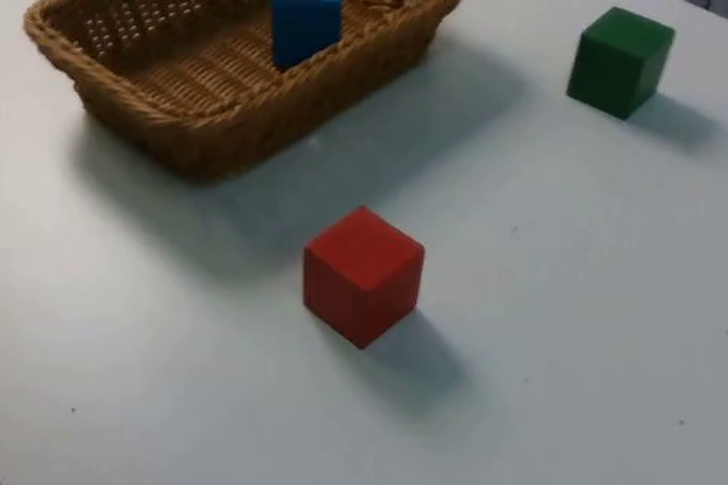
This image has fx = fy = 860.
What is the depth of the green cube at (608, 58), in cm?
64.7
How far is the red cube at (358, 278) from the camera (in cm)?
49.7
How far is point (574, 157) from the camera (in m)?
0.602
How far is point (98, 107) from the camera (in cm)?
61.1
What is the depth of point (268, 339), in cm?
50.3
